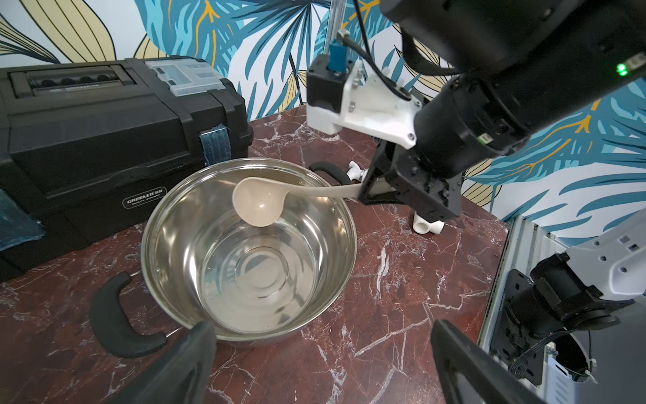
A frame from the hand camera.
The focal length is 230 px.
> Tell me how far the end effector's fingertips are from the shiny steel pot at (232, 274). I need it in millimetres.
314 millimetres.
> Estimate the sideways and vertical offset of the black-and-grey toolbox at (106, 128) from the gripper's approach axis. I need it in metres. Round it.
Left 0.27 metres / up 0.04 metres.
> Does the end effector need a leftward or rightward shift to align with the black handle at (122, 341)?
Left.
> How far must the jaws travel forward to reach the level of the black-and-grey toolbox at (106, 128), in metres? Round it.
0.23 metres.
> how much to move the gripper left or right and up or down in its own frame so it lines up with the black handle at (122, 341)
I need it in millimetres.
Left 165 millimetres / down 92 millimetres.
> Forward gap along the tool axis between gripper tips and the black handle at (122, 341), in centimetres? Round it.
5 centimetres.
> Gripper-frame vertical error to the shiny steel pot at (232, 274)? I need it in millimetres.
Down 177 millimetres.
